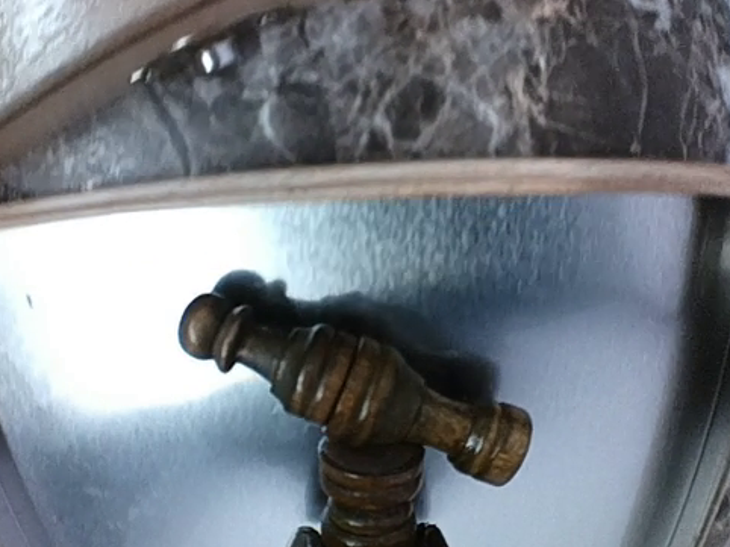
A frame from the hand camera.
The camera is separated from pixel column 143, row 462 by 9.7 cm.
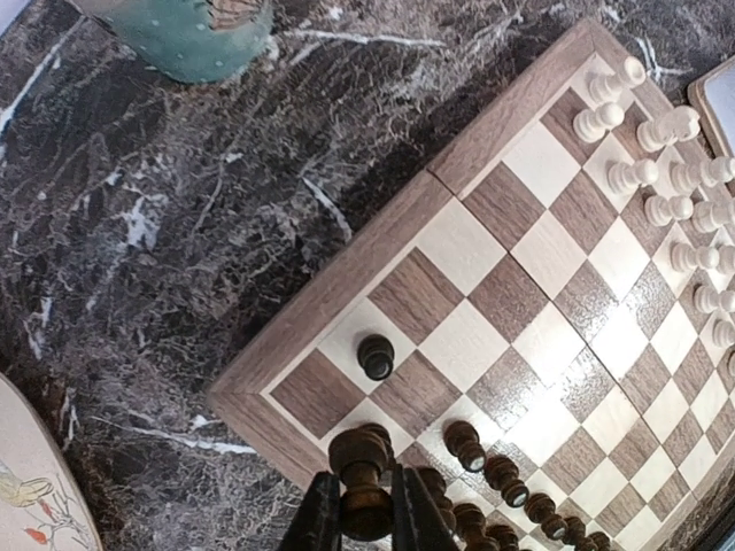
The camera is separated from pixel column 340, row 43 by 18.7 cm.
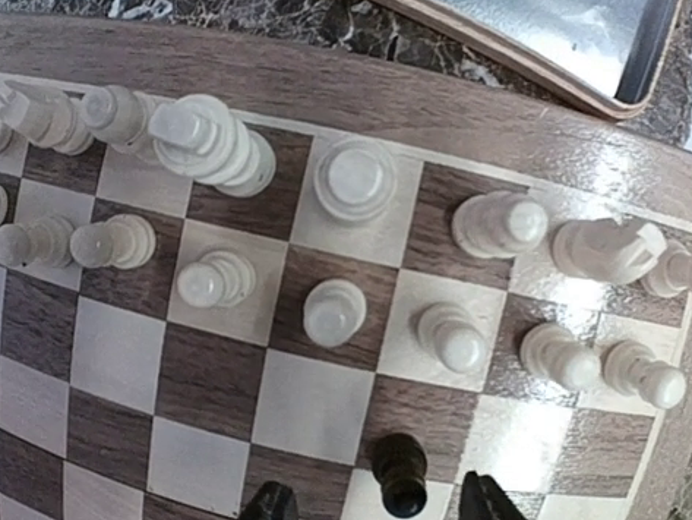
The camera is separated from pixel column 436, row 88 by 13.1 cm.
